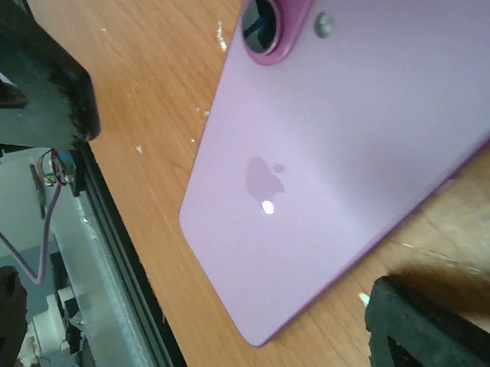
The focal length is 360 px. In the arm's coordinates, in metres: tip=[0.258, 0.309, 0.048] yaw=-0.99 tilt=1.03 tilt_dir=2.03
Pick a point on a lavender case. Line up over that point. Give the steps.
Lavender case: at (335, 131)
Going straight down, the gripper lands at: (299, 243)
Error right in the picture ≈ 0.009 m
Error up in the picture ≈ 0.039 m
Picture right, in the arm's axes = (cos(yaw), sin(yaw)) = (cos(-0.99), sin(-0.99)) = (0.549, -0.836)
Picture up, in the arm's axes = (-sin(yaw), cos(yaw)) = (0.836, 0.549)
Move = error right × picture right + error up × picture up = 0.009 × (0.549, -0.836) + 0.039 × (0.836, 0.549) = (0.038, 0.014) m
Target = tip + move = (0.258, 0.309) + (0.038, 0.014) = (0.296, 0.323) m
Length of the move = √(0.038² + 0.014²) = 0.040 m
Already lined up (within 0.02 m)? 0.040 ≥ 0.02, so no
